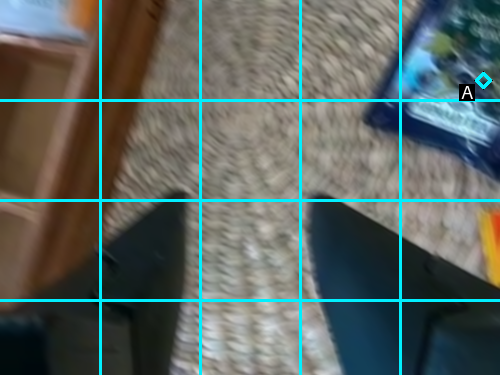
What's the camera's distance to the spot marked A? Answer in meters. 0.193 m.
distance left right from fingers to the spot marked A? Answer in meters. 0.099 m right.
